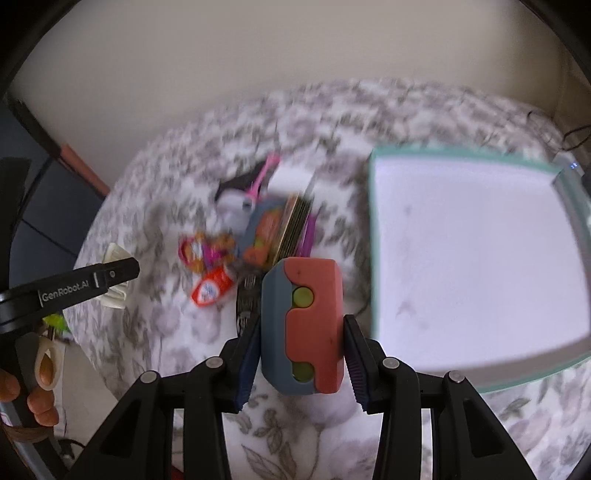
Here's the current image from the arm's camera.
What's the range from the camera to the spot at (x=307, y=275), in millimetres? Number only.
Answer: 110
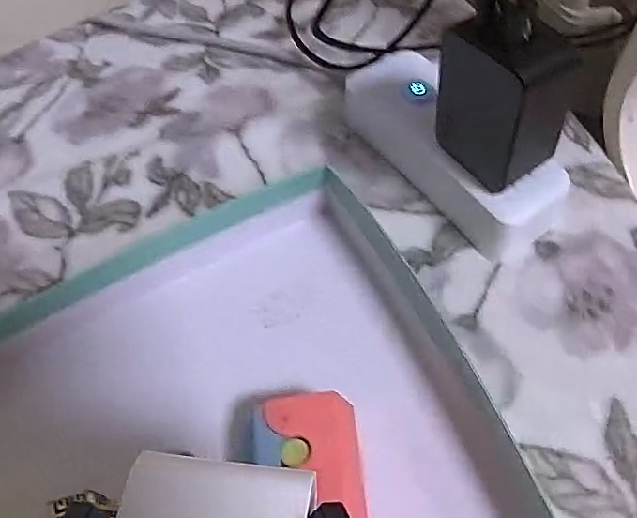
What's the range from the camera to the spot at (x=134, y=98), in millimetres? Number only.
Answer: 335
